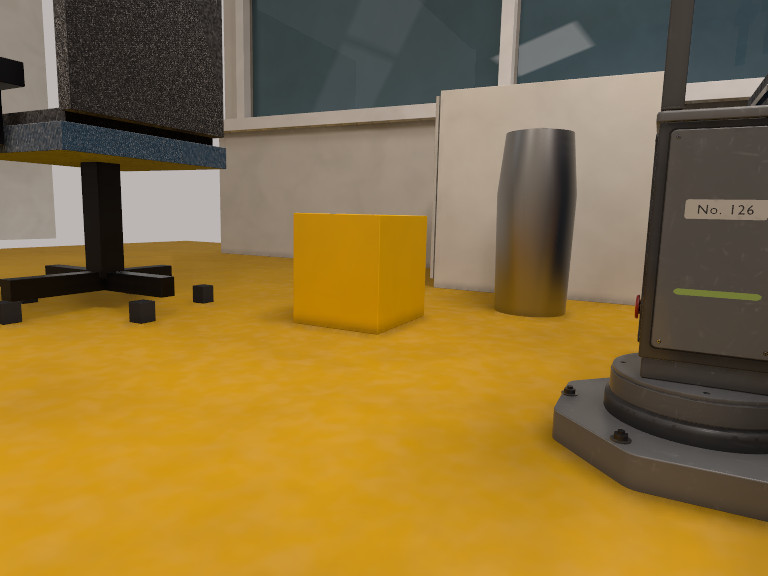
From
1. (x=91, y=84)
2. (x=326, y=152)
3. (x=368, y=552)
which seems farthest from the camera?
(x=326, y=152)

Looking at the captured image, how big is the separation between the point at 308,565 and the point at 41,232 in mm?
5809

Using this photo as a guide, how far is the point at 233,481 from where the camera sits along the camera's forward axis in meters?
0.639

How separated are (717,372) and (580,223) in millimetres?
1481

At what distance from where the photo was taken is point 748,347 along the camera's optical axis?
65.5 cm

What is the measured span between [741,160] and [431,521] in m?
0.556

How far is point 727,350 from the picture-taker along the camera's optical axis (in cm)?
66.6

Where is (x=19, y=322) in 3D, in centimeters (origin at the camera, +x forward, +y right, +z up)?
(147.5, -101.2, -9.6)

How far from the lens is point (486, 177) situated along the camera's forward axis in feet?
7.298

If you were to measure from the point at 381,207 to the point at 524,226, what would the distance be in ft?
5.721

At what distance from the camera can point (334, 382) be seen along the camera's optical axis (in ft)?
3.350

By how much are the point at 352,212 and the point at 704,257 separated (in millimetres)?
2892

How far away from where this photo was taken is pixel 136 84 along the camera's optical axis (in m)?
1.461

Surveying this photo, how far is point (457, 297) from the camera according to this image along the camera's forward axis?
2119mm

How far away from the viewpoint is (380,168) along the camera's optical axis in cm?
333.0

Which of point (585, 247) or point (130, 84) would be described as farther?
point (585, 247)

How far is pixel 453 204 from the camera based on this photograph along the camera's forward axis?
2303mm

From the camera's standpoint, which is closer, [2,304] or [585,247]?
[2,304]

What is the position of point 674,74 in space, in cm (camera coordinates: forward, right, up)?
(66.2, 36.2, 26.6)

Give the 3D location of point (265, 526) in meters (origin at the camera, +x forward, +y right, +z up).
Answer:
(0.549, -0.123, -0.247)

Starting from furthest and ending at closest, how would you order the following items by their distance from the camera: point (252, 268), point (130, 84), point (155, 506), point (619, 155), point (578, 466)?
point (252, 268) → point (619, 155) → point (130, 84) → point (578, 466) → point (155, 506)

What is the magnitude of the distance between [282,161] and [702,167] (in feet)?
10.771

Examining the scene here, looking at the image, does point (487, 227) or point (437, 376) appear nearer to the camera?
point (437, 376)
